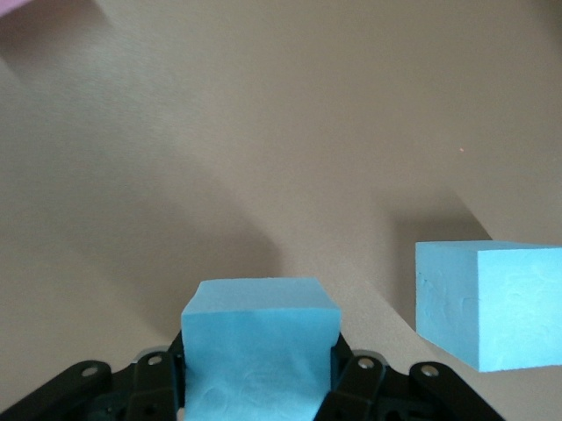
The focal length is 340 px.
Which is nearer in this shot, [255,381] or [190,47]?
[255,381]

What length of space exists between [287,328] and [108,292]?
12.7 centimetres

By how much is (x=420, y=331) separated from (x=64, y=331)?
218 mm

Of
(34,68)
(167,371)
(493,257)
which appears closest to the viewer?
(167,371)

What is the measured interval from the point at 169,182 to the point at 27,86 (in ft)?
0.31

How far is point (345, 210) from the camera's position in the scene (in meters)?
0.22

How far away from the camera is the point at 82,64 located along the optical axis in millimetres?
195

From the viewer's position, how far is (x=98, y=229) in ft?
0.65

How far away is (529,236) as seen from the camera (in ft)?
0.78

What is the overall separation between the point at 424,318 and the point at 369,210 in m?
0.08

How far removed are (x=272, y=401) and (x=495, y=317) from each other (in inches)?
4.77

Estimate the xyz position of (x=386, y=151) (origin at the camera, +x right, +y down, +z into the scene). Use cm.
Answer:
(6.8, -4.1, 22.3)

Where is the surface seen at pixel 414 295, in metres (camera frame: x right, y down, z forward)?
(0.087, 0.054, 0.226)

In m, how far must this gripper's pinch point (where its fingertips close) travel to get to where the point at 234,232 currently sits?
0.07

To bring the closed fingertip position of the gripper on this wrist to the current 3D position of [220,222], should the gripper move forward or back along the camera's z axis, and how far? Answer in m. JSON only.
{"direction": "forward", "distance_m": 0.043}

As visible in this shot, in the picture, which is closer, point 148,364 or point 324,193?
point 148,364

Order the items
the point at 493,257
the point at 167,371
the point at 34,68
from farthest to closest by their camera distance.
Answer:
the point at 34,68
the point at 493,257
the point at 167,371

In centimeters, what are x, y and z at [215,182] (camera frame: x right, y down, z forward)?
(-4.1, -1.9, 20.7)

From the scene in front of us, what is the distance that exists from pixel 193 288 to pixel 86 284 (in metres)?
0.06

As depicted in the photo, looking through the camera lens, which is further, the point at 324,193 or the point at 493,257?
the point at 324,193

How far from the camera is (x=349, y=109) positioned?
219mm

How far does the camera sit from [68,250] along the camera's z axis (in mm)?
194

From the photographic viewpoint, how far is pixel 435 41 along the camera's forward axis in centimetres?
22.8

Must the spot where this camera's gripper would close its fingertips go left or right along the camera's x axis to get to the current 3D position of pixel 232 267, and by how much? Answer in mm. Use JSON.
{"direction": "left", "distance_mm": 21}

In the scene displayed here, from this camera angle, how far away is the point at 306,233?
21.5 centimetres

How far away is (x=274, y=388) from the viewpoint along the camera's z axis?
124 millimetres

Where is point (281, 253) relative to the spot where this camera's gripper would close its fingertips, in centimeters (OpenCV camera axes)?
(0.9, -3.8, 4.8)
